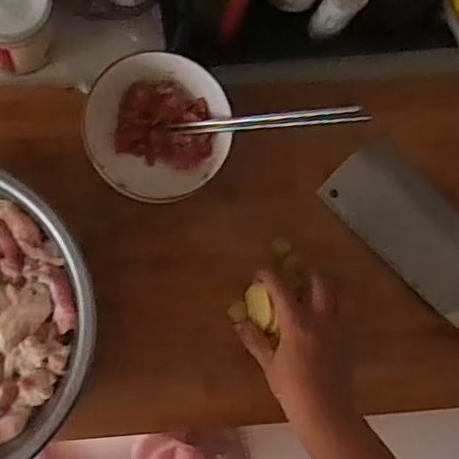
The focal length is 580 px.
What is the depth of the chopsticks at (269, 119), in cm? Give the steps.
Opposite edges: (168, 128), (367, 114)
Real size ≈ 18.7 cm
Size in the image = √((367 - 168)² + (128 - 114)²) = 199 px
Distance from the camera = focal length · real size / size in the image = 580 · 18.7 / 199 = 54.5 cm
